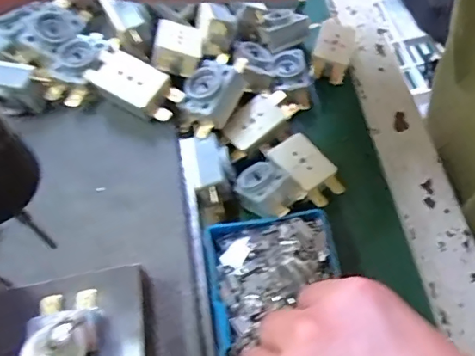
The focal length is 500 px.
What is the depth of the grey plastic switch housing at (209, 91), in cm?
31.9
